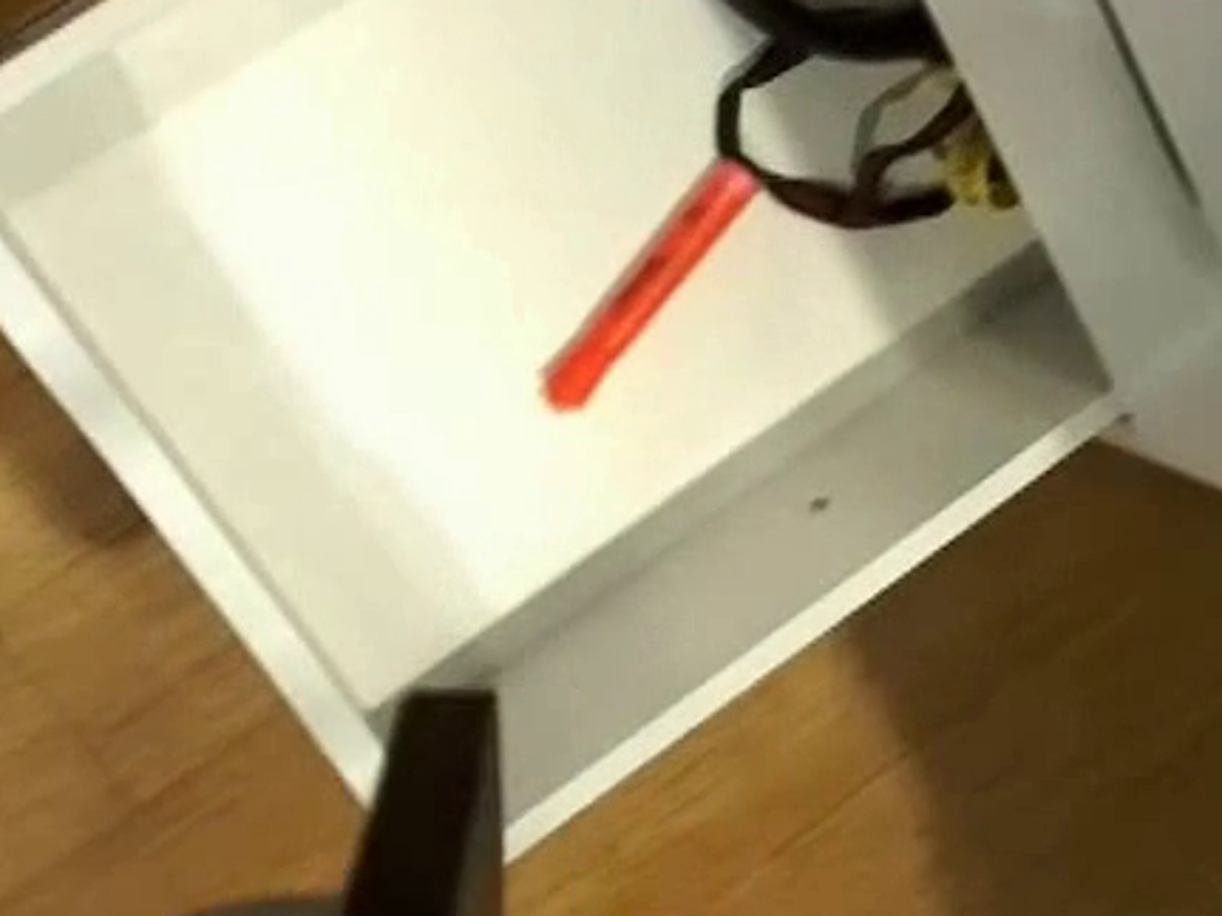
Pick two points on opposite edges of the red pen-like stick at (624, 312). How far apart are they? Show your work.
Real span ≈ 12.2 cm
Edges: (549, 405), (744, 168)
Span in pixels = √((744 − 549)² + (405 − 168)²) = 307 px
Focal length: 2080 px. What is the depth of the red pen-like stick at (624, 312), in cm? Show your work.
Distance from the camera = focal length × real span ÷ span in pixels = 2080 × 12.2 ÷ 307 = 82.7 cm
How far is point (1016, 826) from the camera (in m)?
1.392
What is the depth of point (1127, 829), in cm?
142.7
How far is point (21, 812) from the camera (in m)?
1.154
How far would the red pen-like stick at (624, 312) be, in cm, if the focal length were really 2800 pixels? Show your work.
Distance from the camera = focal length × real span ÷ span in pixels = 2800 × 12.2 ÷ 307 = 111.3 cm
